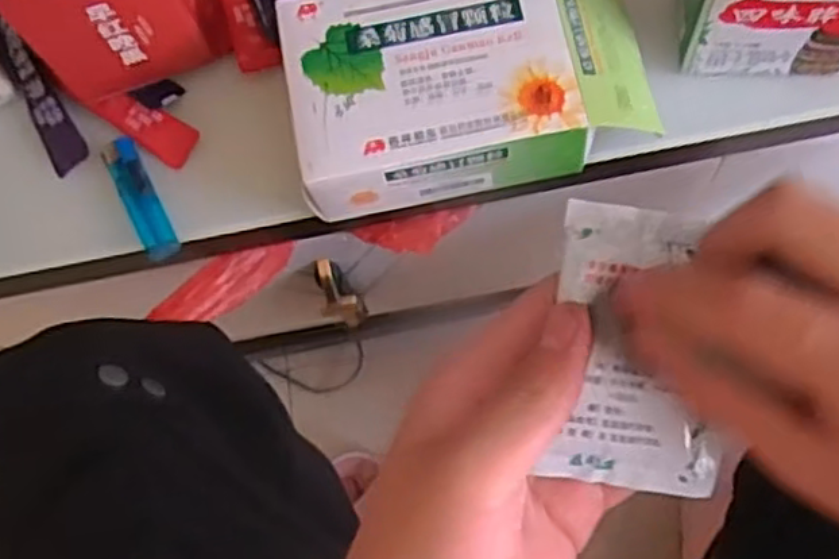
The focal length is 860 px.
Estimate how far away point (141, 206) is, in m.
0.50
